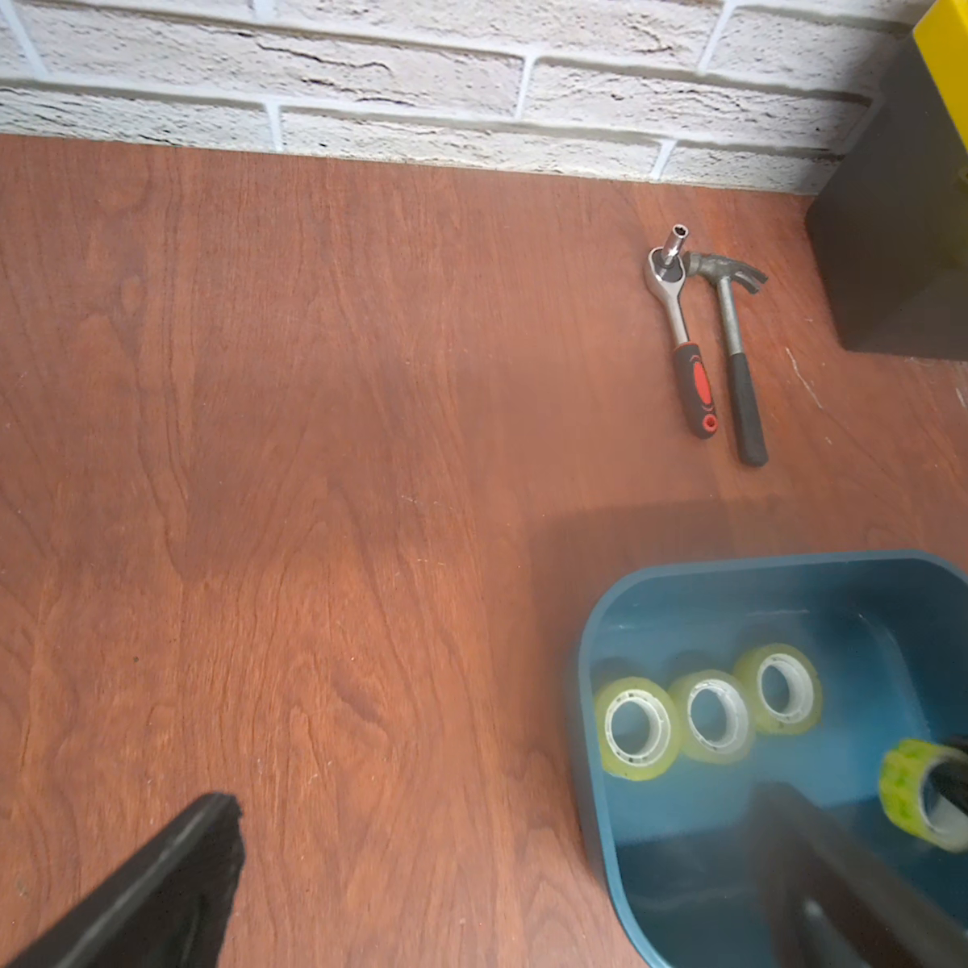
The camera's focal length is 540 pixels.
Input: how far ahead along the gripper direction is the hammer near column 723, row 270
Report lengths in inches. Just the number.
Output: 15.4
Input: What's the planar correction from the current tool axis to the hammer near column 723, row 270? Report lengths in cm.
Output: right: 17.5, up: 4.3
